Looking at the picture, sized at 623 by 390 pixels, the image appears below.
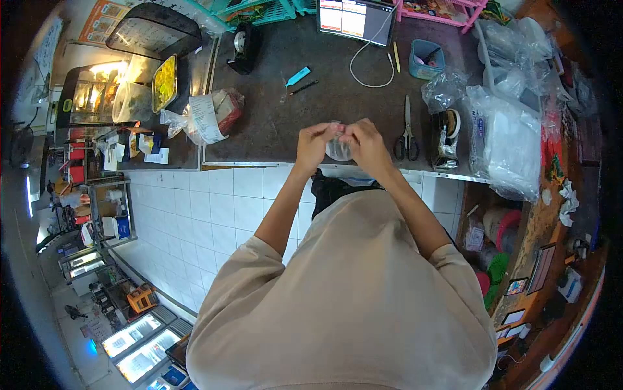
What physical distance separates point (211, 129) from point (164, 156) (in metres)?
0.42

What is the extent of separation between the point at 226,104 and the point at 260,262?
1.716 feet

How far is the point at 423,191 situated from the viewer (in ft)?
4.02

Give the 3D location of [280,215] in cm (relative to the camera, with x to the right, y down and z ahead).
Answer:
(-5.4, 4.3, 37.7)

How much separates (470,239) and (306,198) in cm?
119.1

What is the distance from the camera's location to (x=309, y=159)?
0.38 meters

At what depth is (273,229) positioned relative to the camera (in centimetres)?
37.5

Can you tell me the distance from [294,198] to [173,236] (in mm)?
2218

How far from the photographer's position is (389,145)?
53.3cm

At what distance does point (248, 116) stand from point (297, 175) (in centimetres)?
38.9

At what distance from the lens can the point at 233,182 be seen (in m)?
1.58

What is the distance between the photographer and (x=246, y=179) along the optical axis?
61.05 inches

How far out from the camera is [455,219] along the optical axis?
1.19 meters

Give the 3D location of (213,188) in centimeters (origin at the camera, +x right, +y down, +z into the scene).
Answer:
(-85.7, -4.0, 165.8)

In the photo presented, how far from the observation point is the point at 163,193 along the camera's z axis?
6.030ft

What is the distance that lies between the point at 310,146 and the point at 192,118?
441 mm

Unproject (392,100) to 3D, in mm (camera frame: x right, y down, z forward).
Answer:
(252, -277, 515)

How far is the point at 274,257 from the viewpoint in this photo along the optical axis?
37.0 cm
